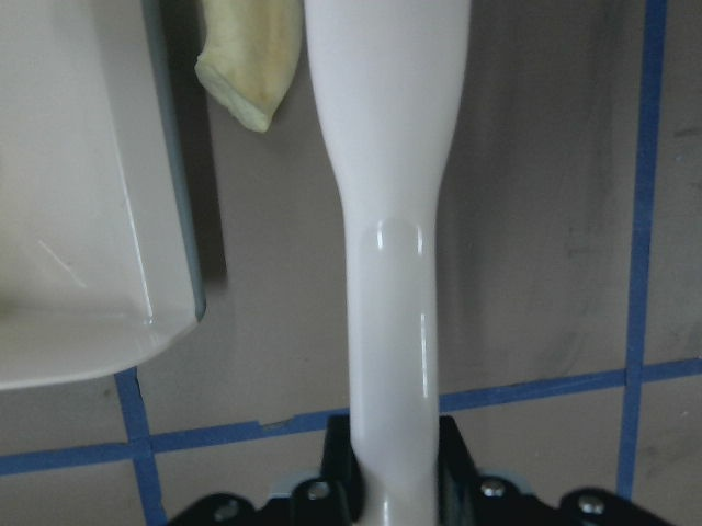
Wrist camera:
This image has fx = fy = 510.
Please determine whether the point at (349,434) is closer to the camera than the point at (559,478).
Yes.

Find the real distance, not the image one, between the point at (573,248) and the point at (124,375). In centimetres, please. Just the number.
21.4

Estimate how far from the lens the point at (163,492) is. In centimetres, please. Just the number.
24.3

What's the z-distance of the point at (573,346) from the camera? In centimetres, please. Just the number.
25.3

What's the depth of the point at (573,248) in this frame? In centimetres, please. Just the number.
24.0

depth from camera for the point at (124,375)
In centimetres, please. Just the number.
22.7

Give the depth of the point at (564,309) relative to the camera. In centimetres, please. Just the number.
24.7

If you measured straight from the point at (349,434) to the point at (573,346) with a ruler, what would you get? In centimetres, please. Just the number.
15.4

